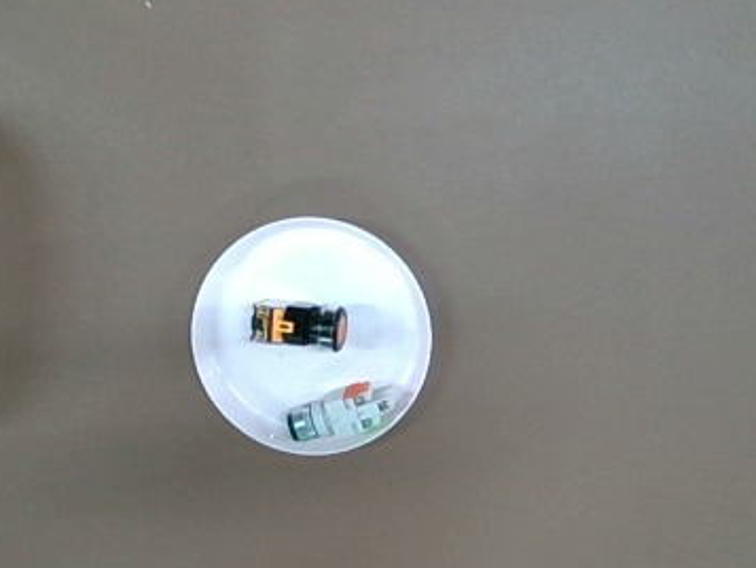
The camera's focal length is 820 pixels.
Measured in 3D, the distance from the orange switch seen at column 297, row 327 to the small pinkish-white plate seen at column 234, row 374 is 8.1 cm.
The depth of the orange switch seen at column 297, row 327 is 60.5 cm.
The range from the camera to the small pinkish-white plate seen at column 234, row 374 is 64.9 cm.
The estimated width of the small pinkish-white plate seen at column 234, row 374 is 18.7 cm.
